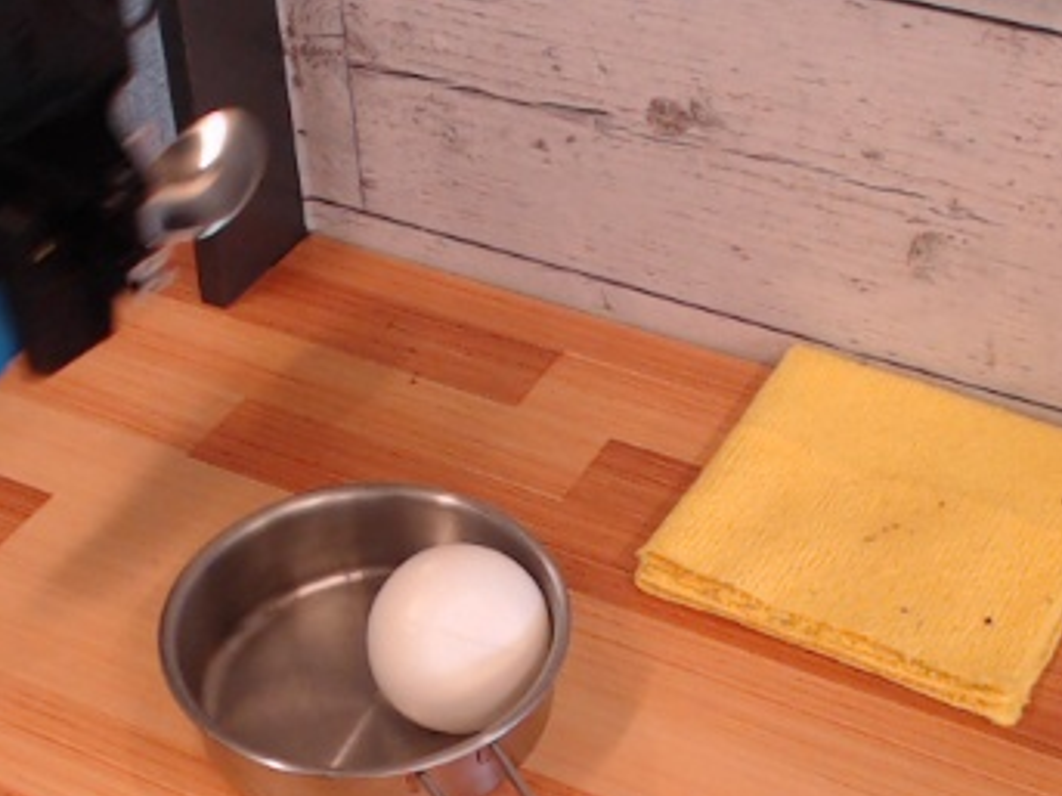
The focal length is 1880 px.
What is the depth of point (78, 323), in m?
0.477
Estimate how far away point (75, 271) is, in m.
0.453
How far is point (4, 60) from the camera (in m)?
0.421
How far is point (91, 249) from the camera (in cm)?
44.1
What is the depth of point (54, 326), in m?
0.460
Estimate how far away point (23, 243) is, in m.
0.440
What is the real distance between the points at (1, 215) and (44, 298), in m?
0.025
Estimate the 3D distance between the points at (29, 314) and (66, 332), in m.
0.016
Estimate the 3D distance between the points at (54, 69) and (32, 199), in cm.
3.0
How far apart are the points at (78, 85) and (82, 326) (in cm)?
6.3
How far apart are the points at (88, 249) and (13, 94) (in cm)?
3.8
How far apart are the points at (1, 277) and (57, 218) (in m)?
0.061
